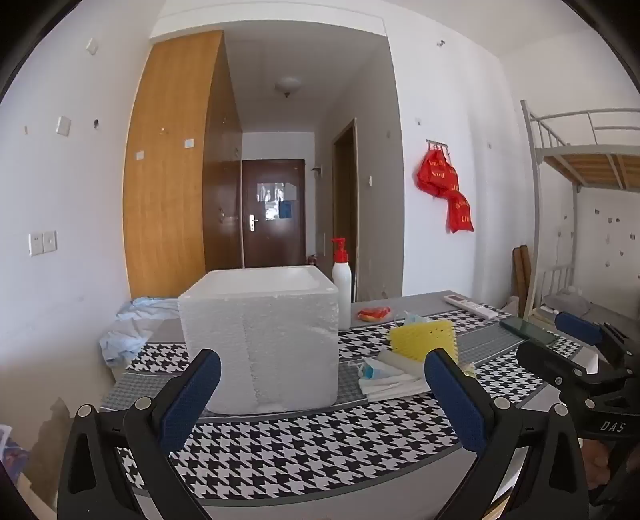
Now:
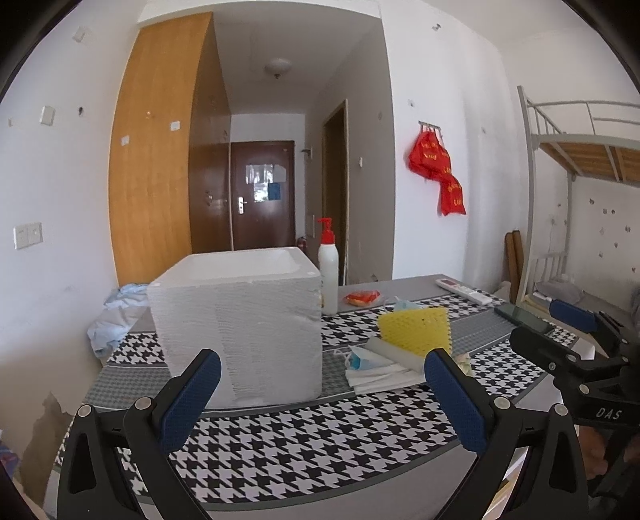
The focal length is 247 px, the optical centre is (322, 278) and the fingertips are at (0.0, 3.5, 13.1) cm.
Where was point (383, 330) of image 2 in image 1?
[393, 343]
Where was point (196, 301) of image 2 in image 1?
[224, 313]
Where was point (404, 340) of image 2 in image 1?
[414, 351]
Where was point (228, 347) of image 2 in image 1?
[252, 355]
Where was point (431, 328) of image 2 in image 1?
[438, 340]
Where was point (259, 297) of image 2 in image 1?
[283, 310]
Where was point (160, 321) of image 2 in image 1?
[189, 331]
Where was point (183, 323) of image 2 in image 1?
[211, 334]
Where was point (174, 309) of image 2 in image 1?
[203, 320]
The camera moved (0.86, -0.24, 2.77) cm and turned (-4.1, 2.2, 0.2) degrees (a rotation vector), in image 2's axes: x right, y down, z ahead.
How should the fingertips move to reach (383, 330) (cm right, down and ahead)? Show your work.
Same point in image 1: (393, 343)
Lens distortion: small
Corrected for the turn = (393, 343) rotated by (4.1, -2.2, -0.2) degrees = (382, 324)
Parallax in y = 324 − 330 = -6 px, too small to triangulate
Depth ≈ 35.5 cm
Right of the camera ≈ 9.2 cm
Down from the camera ≈ 7.8 cm
From the fingertips = (right, down, depth) − fingertips = (9.2, 7.8, 35.5) − (0.0, 3.5, 13.1) = (9.2, 4.3, 22.4) cm
Would the fingertips close on that exact spot? no
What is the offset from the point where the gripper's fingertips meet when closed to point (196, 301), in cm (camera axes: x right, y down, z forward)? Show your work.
Same point in image 1: (224, 313)
Lens distortion: too large to triangulate
Depth ≈ 20.8 cm
Right of the camera ≈ -11.7 cm
Down from the camera ≈ 2.2 cm
From the fingertips = (right, down, depth) − fingertips = (-11.7, 2.2, 20.8) − (0.0, 3.5, 13.1) = (-11.7, -1.3, 7.7) cm
Would the fingertips close on that exact spot? no
